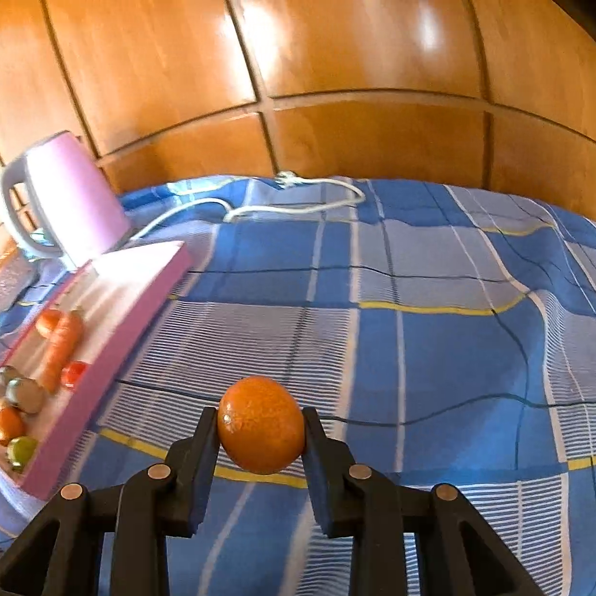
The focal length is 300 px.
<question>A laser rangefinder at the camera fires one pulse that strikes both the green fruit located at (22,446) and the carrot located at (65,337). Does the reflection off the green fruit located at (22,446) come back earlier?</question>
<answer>Yes</answer>
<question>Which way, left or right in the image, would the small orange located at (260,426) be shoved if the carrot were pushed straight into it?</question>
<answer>Right</answer>
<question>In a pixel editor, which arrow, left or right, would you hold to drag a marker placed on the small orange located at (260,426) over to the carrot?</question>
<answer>Left</answer>
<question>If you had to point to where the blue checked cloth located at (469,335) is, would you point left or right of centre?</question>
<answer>Right</answer>
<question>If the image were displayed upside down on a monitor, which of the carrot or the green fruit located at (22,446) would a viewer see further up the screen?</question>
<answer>The green fruit</answer>
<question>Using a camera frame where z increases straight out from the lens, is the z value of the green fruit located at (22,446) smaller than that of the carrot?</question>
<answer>Yes</answer>
